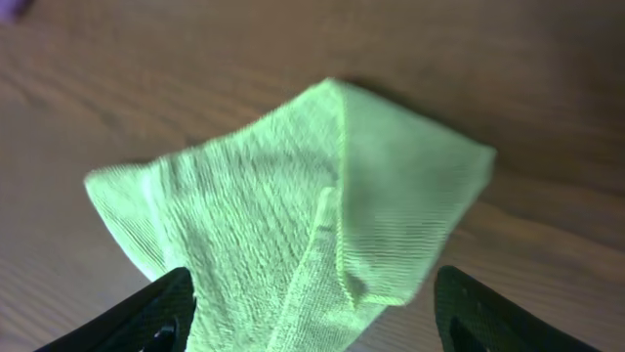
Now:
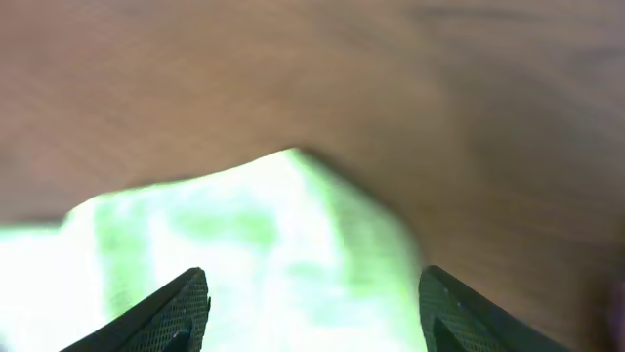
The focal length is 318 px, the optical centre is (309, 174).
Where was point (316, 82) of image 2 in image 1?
out of view
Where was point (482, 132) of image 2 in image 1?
out of view
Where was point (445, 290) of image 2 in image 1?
on the gripper
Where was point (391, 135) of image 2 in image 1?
[458, 26]
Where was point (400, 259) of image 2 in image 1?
[490, 159]
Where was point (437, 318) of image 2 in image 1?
on the gripper
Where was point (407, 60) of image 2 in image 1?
out of view
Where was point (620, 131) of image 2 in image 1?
out of view
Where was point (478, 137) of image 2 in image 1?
[574, 0]
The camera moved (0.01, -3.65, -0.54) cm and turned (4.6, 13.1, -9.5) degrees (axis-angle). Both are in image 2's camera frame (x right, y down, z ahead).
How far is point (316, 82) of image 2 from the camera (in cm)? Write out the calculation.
In image 1: out of view, so can't triangulate
Depth ≈ 23.8 cm
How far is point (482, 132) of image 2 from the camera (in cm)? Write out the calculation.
In image 1: out of view, so can't triangulate
Depth ≈ 23.4 cm
